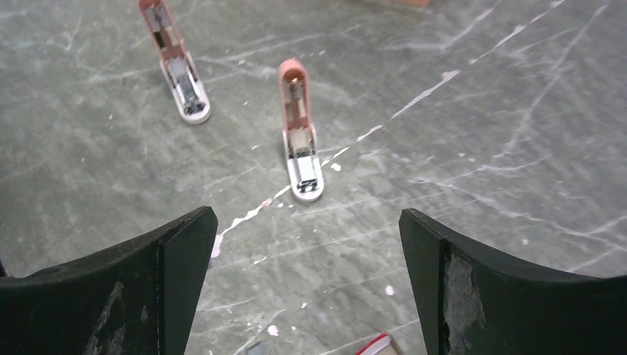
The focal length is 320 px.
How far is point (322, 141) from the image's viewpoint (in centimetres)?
29.7

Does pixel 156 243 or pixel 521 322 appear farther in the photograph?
pixel 156 243

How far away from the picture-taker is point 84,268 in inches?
3.09

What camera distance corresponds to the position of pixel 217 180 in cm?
27.5

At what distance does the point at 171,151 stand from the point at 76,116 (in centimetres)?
9.4

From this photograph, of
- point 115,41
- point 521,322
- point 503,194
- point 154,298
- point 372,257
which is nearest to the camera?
point 521,322

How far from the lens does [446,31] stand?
1.180 ft

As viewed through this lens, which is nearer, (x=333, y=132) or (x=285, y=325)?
(x=285, y=325)

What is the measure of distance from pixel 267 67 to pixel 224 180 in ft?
0.408

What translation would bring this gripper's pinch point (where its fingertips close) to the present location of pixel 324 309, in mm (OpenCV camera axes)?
(10, 84, 96)

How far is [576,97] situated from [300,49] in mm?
300

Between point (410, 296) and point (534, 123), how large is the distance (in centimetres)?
22.1

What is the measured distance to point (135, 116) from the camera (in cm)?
29.0

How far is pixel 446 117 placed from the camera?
1.044ft

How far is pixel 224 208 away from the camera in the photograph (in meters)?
0.267

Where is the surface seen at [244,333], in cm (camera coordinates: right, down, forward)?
(-5.5, 11.6, 23.5)

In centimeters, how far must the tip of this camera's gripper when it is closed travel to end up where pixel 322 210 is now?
12.5

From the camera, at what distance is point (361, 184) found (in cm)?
28.5

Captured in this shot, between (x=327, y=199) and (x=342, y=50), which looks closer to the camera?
(x=327, y=199)

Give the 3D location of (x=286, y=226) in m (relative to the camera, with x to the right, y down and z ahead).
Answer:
(-0.027, 0.042, 0.266)

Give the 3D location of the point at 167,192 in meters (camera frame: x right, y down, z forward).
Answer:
(-0.127, 0.014, 0.268)

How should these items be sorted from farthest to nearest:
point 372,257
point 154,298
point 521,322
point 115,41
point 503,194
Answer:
point 115,41 > point 503,194 > point 372,257 > point 154,298 > point 521,322

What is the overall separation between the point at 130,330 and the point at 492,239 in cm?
27.8

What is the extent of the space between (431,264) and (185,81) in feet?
0.882

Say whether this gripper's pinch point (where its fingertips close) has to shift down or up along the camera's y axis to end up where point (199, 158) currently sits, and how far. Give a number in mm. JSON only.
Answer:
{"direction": "up", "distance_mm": 34}

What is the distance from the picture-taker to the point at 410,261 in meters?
0.132

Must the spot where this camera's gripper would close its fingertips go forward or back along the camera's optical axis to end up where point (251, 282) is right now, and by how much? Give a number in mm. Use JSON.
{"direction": "forward", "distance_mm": 99}
